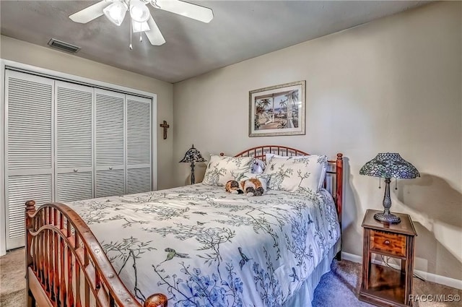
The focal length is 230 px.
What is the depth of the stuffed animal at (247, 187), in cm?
223.2
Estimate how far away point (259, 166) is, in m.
2.787
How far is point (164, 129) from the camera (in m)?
4.238
